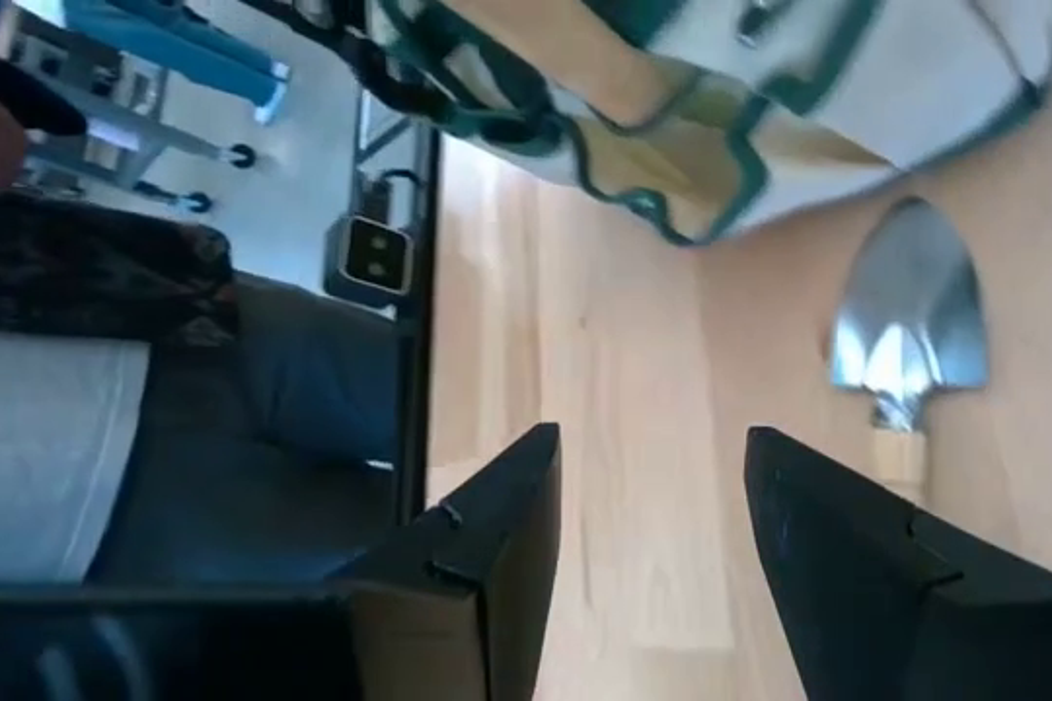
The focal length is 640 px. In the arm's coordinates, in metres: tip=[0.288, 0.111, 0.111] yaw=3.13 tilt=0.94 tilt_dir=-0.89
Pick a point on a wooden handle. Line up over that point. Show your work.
Wooden handle: pixel (901, 468)
Going straight down, the gripper lands at: (894, 495)
Error right in the image ≈ 0.005 m
Error up in the image ≈ 0.007 m
Image right, in the arm's axes = (cos(yaw), sin(yaw)) = (cos(3.13), sin(3.13)) = (-1.000, 0.012)
Image up, in the arm's axes = (-sin(yaw), cos(yaw)) = (-0.012, -1.000)
Move = error right × image right + error up × image up = 0.005 × (-1.000, 0.012) + 0.007 × (-0.012, -1.000) = (-0.005, -0.007) m
New position = tip + move = (0.288, 0.111) + (-0.005, -0.007) = (0.283, 0.104) m
Distance to move = √((-0.005)² + (-0.007)²) = 0.009 m
Lined up before moving (within 0.02 m)? 0.009 < 0.02, so yes
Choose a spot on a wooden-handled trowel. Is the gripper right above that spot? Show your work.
Wooden-handled trowel: pixel (908, 353)
Going straight down, the gripper lands at: (894, 495)
Error right in the image ≈ 0.010 m
Error up in the image ≈ 0.044 m
Image right, in the arm's axes = (cos(yaw), sin(yaw)) = (cos(3.13), sin(3.13)) = (-1.000, 0.012)
Image up, in the arm's axes = (-sin(yaw), cos(yaw)) = (-0.012, -1.000)
Move = error right × image right + error up × image up = 0.010 × (-1.000, 0.012) + 0.044 × (-0.012, -1.000) = (-0.011, -0.044) m
New position = tip + move = (0.288, 0.111) + (-0.011, -0.044) = (0.277, 0.067) m
Distance to move = √((-0.011)² + (-0.044)²) = 0.045 m
Lined up (within 0.02 m)? 0.045 ≥ 0.02, so no
